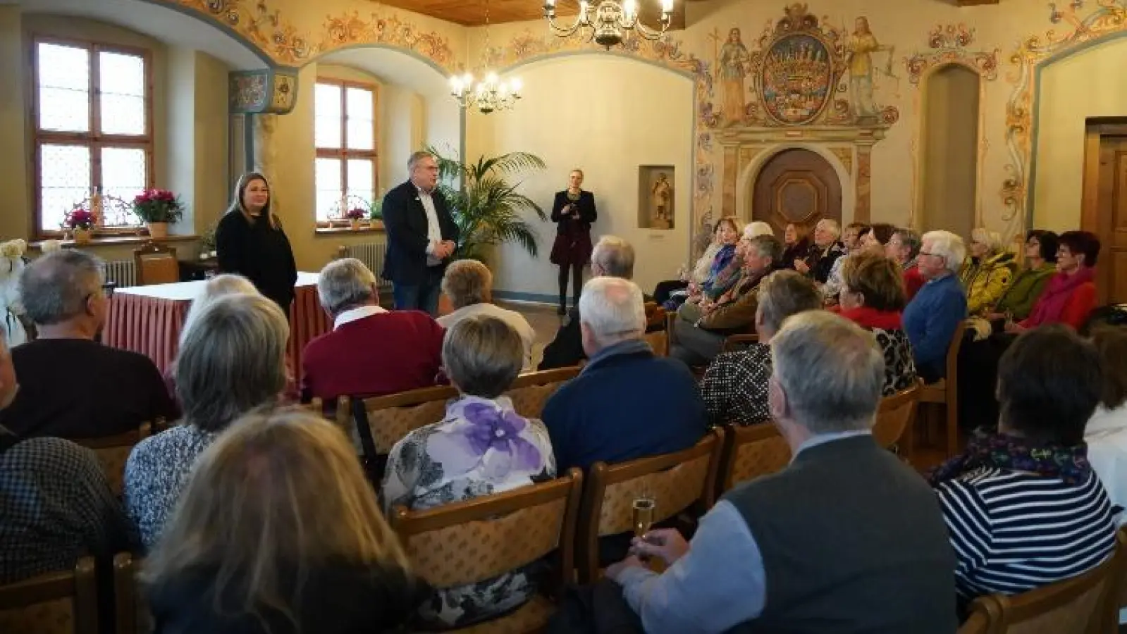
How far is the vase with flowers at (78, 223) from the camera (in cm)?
893.0
